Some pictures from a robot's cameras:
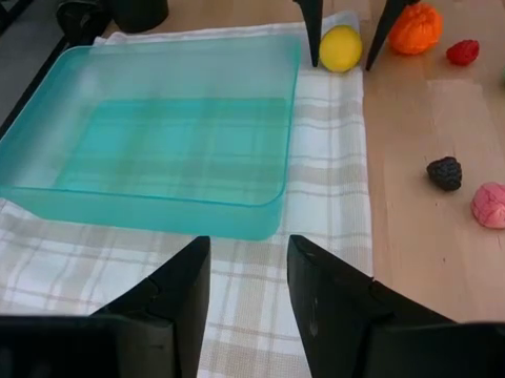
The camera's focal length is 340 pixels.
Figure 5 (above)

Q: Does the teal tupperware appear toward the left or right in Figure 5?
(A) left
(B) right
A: (A) left
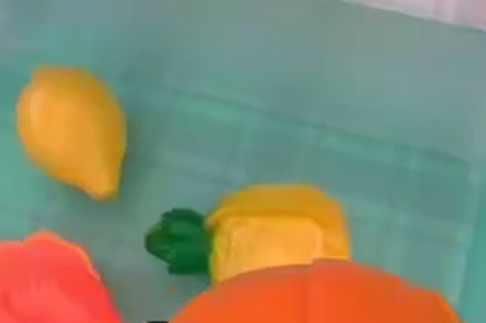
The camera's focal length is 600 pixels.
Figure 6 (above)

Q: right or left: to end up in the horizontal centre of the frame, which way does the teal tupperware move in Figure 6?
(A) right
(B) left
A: (B) left
